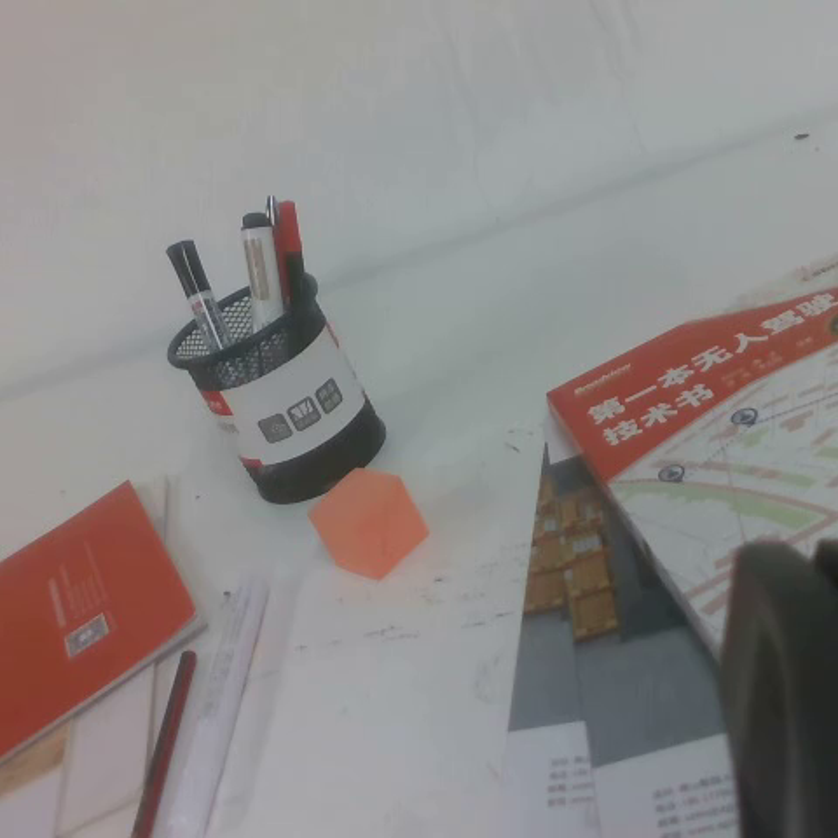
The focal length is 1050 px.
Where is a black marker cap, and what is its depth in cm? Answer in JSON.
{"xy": [182, 254], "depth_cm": 57.0}
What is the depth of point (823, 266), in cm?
49.8
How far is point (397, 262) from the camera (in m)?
0.836
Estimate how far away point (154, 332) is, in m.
0.922
